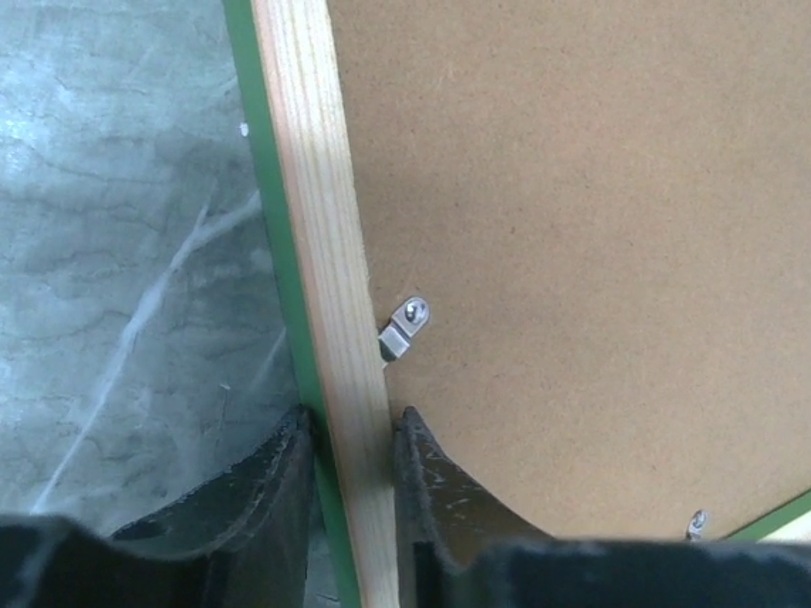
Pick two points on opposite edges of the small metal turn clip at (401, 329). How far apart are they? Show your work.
True span ≈ 1.7 cm
Endpoints: (382, 356), (422, 300)
Span in the image = √((422 - 382)² + (356 - 300)²) = 69 px
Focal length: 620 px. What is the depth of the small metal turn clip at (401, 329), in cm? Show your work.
Distance = focal length × true span / span in the image = 620 × 1.7 / 69 = 15.3 cm
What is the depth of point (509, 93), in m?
0.149
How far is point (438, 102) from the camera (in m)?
0.142
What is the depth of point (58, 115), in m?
0.117
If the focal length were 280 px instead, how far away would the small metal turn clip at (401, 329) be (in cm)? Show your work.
Distance = focal length × true span / span in the image = 280 × 1.7 / 69 = 6.9 cm
